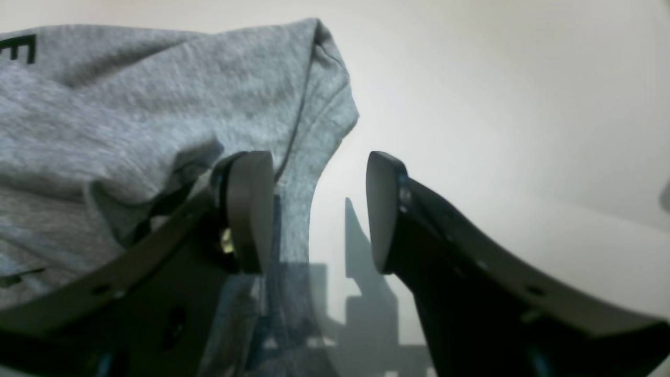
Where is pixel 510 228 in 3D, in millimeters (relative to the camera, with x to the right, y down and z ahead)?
(123, 28, 202)

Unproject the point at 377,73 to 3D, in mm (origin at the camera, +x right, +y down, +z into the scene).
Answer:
(28, -78, 195)

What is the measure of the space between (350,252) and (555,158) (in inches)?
6.43

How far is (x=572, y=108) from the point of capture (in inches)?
8.25

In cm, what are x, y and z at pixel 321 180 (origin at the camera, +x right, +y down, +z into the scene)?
(-0.9, -0.5, 19.0)

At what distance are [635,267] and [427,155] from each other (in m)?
0.182

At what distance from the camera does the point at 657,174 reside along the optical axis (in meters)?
0.216

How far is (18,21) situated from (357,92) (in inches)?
8.60

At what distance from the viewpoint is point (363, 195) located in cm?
19.2

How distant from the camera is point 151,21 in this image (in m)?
0.182

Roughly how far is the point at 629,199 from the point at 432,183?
0.157 metres

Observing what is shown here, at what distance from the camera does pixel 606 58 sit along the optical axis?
21.4cm

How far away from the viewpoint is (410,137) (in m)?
0.196

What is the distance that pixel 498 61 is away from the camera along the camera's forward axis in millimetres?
204

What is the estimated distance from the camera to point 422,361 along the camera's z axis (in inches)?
7.60

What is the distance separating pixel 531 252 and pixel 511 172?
0.059 m

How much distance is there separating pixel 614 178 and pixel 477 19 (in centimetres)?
15.7

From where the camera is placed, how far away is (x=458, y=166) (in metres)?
0.199
